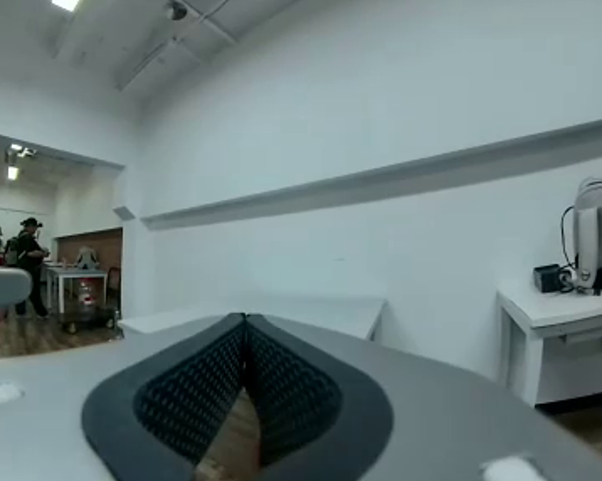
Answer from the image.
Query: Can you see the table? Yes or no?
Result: Yes.
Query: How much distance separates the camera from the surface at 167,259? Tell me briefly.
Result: About 7.9 feet from the camera.
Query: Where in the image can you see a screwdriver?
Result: I can't tell, because I don't see any screwdriver.
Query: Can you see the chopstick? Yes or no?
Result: No.
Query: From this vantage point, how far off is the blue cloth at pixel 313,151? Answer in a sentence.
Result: No blue cloth in view, so I can't say.
